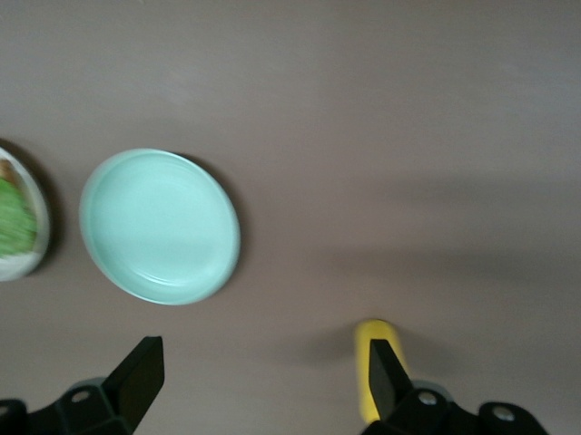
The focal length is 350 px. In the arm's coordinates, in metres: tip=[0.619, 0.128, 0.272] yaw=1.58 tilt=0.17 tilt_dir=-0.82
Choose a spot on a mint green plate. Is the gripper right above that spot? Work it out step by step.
Mint green plate: at (160, 228)
Where the gripper would land: (309, 216)
Gap right in the image ~ -0.192 m
Gap up in the image ~ -0.017 m
Image right, in the arm's axes = (cos(yaw), sin(yaw)) = (cos(1.58), sin(1.58)) = (-0.009, 1.000)
Image up, in the arm's axes = (-sin(yaw), cos(yaw)) = (-1.000, -0.009)
Move = gap right * image right + gap up * image up = -0.192 * (-0.009, 1.000) + (-0.017) * (-1.000, -0.009) = (0.019, -0.192) m
Target = tip + move = (0.619, 0.128) + (0.019, -0.192) = (0.638, -0.064) m
Distance to move = sqrt(0.019**2 + (-0.192)**2) = 0.193 m
Lined up (within 0.02 m)? 0.193 >= 0.02, so no
